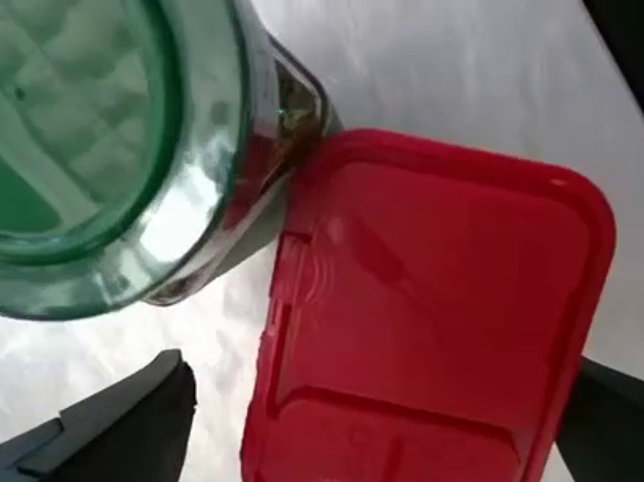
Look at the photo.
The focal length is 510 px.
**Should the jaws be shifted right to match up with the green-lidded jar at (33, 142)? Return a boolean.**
False

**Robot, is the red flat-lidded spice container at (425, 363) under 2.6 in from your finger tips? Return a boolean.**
True

